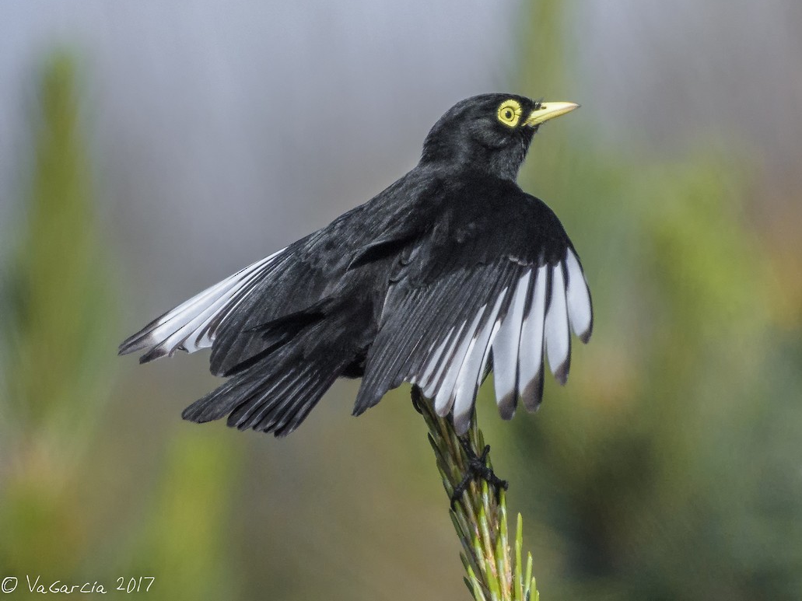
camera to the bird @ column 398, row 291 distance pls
360mm
